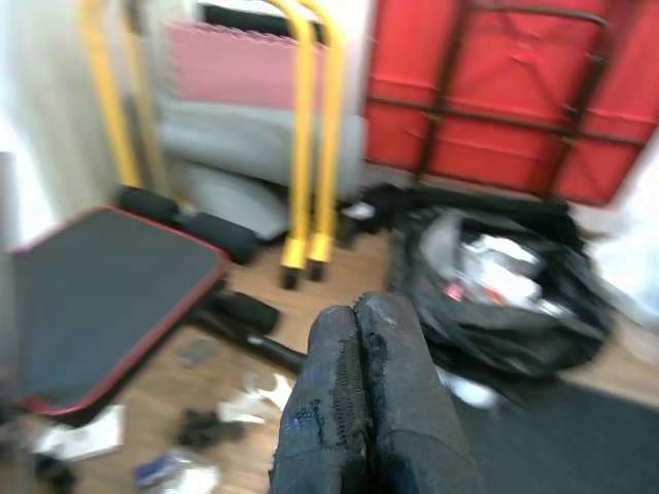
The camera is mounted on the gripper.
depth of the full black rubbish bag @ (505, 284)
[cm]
approx. 94.2 cm

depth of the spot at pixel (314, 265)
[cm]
approx. 116.0 cm

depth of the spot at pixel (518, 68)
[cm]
approx. 107.3 cm

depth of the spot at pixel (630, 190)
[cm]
approx. 118.6 cm

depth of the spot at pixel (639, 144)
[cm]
approx. 110.5 cm

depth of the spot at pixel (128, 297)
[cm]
approx. 51.0 cm

